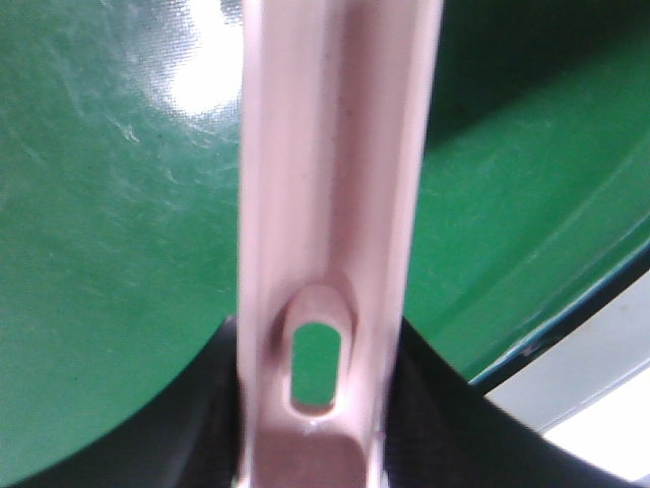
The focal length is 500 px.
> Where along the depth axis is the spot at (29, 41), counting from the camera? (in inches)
6.4
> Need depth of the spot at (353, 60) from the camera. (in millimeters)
102
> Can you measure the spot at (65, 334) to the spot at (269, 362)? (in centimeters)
18.7
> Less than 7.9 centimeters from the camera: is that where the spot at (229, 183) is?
No.
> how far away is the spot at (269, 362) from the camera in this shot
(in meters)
0.102
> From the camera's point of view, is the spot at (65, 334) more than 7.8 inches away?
Yes.
